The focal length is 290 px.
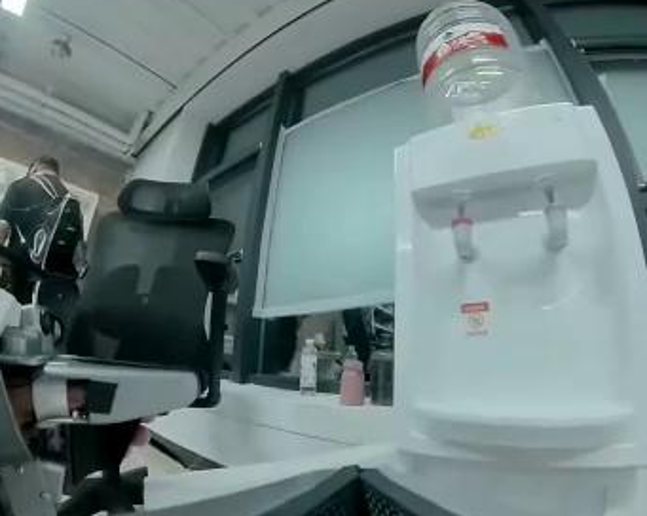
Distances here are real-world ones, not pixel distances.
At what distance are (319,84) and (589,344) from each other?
229.9 centimetres

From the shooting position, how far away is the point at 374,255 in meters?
1.22

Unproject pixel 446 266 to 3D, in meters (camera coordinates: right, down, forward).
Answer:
(0.162, 0.007, 0.361)

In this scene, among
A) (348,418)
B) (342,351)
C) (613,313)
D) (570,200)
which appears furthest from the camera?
(342,351)

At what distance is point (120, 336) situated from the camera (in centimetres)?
81.8

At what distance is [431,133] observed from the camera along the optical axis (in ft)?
1.34

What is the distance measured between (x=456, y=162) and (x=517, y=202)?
0.312 ft

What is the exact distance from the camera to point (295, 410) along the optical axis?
78.1 centimetres

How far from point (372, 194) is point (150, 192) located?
91.4 cm

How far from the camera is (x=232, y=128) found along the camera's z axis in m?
2.61

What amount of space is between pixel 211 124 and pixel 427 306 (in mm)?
2877

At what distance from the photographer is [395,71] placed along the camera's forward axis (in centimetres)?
164.1

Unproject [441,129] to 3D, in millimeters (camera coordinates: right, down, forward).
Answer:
(165, -193, 400)

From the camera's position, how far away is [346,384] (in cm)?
81.0

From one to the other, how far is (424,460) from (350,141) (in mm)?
1534

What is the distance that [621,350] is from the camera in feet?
0.63

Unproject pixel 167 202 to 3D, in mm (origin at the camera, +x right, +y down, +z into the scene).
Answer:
(-583, -227, 1061)

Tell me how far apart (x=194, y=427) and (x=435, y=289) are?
121.2 cm

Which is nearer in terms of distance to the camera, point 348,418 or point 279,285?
point 348,418

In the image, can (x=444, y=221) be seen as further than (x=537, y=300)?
Yes

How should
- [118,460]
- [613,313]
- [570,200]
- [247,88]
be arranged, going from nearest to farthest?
[118,460] → [613,313] → [570,200] → [247,88]

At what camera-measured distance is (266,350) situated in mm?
1459
